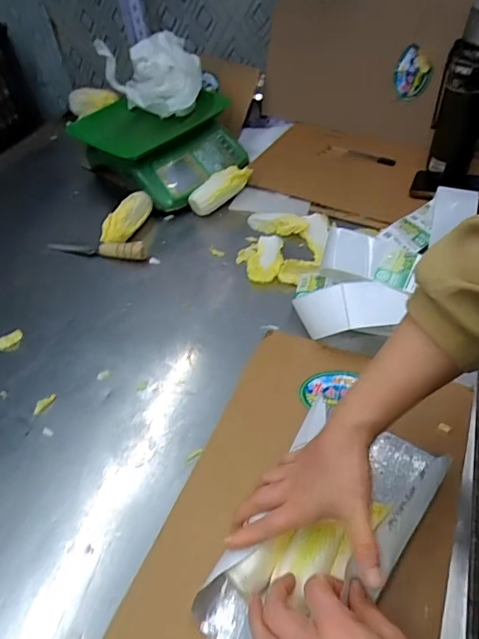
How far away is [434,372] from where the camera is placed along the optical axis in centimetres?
33.4

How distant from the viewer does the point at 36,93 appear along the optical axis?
119.5cm

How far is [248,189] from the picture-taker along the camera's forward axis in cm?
83.7

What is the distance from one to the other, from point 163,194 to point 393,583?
68.6 cm

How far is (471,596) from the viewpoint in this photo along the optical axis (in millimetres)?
394

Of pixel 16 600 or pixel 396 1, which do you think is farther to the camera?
pixel 396 1

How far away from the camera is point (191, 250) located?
0.77m

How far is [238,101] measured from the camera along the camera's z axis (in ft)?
3.44

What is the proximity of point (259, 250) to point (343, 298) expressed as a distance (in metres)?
0.23

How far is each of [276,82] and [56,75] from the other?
61.4 centimetres

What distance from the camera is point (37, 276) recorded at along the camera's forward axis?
0.74m

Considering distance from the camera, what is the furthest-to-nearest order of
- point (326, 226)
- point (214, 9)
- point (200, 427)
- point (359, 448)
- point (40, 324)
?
point (214, 9) → point (326, 226) → point (40, 324) → point (200, 427) → point (359, 448)

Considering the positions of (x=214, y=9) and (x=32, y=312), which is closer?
(x=32, y=312)

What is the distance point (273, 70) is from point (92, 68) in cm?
48.9

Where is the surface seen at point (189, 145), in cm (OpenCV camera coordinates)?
(-9.9, -34.2, 86.8)

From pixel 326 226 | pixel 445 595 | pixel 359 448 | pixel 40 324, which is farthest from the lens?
pixel 326 226

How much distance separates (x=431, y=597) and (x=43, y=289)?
0.66 meters

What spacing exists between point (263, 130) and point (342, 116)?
286 millimetres

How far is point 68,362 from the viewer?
61.6 cm

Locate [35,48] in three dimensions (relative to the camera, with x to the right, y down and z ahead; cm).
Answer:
(-54.1, -72.0, 117.3)

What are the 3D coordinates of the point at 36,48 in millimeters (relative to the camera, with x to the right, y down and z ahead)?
(-539, -719, 1174)

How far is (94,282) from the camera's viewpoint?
72.2 cm

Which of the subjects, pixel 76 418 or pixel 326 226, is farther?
pixel 326 226
